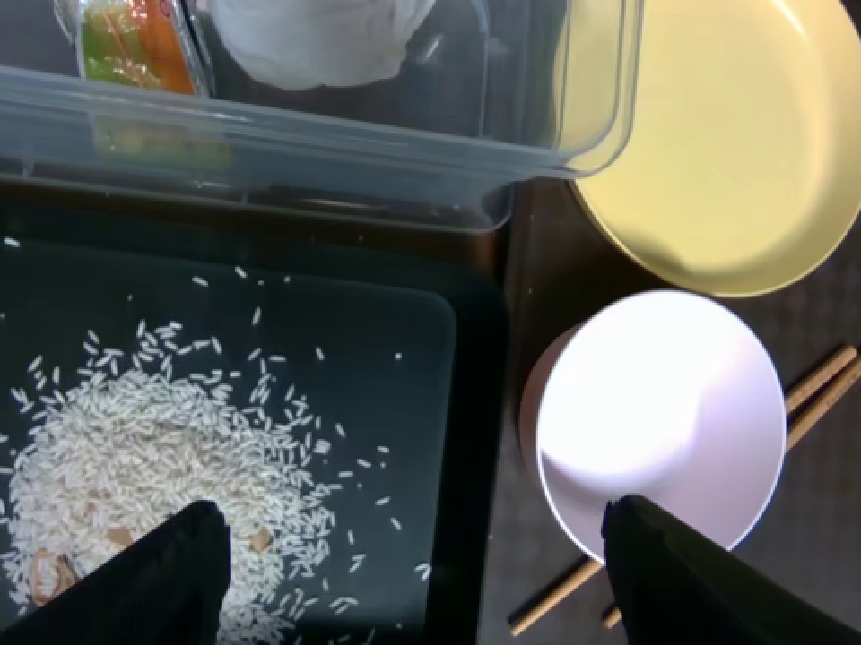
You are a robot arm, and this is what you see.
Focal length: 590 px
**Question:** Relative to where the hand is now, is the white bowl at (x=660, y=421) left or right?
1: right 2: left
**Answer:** 1: right

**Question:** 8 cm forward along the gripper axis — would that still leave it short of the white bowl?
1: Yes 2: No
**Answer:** 1: Yes

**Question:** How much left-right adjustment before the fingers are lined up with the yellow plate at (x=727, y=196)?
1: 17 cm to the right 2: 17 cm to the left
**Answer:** 1: 17 cm to the right

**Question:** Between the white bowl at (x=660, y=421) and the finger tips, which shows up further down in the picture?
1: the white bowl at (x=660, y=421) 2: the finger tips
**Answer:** 2: the finger tips

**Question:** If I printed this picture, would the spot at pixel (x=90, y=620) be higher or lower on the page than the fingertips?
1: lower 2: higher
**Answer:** 1: lower

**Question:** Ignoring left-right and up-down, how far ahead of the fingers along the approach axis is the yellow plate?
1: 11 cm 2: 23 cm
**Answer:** 2: 23 cm

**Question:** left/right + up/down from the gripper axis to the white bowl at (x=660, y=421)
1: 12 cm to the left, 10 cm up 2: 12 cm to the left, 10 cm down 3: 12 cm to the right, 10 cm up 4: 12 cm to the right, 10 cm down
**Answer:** 4: 12 cm to the right, 10 cm down

